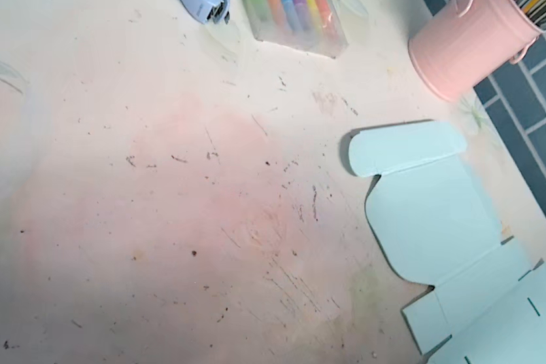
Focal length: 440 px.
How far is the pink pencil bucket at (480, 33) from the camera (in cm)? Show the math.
Actual size ≈ 8.8 cm
Edge pixels: (446, 4), (492, 71)
Apparent size = √((492 − 446)² + (71 − 4)²) = 81 px
Distance from the camera = focal length × actual size ÷ apparent size = 440 × 8.8 ÷ 81 = 47.8 cm
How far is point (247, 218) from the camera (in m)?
0.297
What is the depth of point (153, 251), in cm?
25.0
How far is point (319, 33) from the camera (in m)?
0.407
